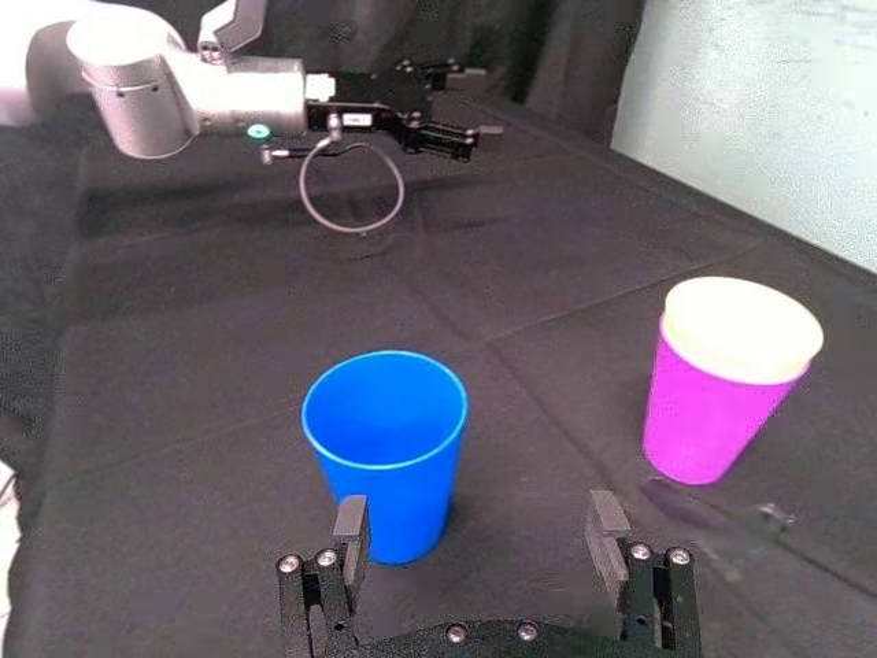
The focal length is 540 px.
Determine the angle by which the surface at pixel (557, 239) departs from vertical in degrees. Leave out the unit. 90
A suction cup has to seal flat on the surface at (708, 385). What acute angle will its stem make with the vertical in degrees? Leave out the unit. 83
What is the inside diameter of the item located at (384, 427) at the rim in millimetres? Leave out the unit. 60
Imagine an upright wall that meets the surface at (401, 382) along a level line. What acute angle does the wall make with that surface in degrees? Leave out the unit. 8
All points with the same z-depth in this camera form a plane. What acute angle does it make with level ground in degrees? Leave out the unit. 52
